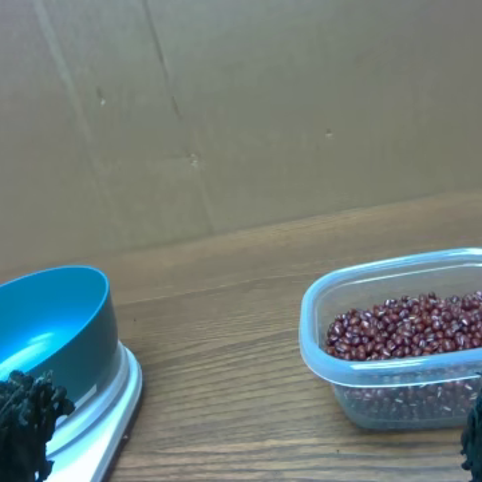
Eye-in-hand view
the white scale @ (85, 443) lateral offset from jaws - left: 13.1cm
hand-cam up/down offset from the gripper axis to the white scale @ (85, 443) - down: 19.0cm
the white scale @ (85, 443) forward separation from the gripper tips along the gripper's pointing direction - 14.6cm
